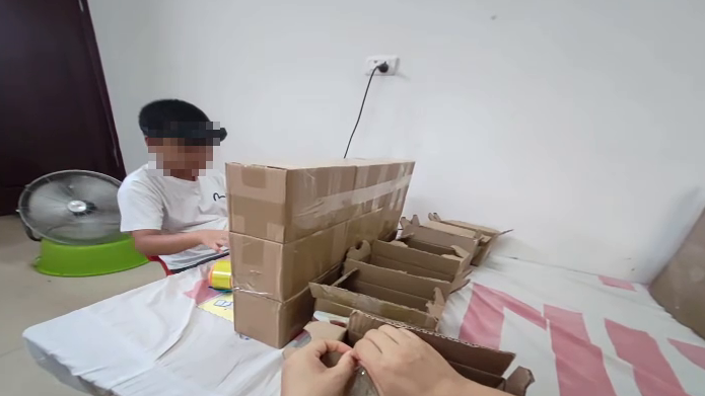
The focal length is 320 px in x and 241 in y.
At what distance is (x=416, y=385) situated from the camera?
0.846ft

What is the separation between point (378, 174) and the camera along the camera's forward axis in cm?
73.1

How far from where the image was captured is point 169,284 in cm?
73.2

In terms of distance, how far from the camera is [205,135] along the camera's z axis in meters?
1.040

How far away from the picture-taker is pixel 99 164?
210.2 cm

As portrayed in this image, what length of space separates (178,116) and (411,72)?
871 millimetres

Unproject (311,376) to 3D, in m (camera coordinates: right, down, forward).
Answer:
(-0.040, 0.229, 0.270)

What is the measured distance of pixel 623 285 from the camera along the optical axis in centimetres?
111.6

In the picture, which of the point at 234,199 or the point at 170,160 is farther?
the point at 170,160

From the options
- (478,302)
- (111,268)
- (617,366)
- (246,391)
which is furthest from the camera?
(111,268)

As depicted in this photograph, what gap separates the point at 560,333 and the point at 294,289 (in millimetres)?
657

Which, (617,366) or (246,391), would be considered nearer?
(246,391)

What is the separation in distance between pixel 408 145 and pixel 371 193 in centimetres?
73.6

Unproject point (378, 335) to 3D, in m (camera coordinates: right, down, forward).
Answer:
(0.029, 0.195, 0.315)

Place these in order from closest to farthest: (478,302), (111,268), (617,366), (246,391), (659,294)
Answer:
(246,391) < (617,366) < (478,302) < (659,294) < (111,268)

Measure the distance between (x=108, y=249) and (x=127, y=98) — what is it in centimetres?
114.3

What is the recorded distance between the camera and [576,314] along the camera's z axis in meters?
0.820

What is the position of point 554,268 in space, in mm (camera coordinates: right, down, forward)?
(765, 356, 1207)

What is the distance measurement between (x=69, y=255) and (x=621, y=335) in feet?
7.921

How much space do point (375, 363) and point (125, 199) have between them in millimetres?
1016

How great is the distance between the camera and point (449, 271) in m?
0.704

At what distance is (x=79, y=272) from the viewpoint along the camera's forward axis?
5.297 feet
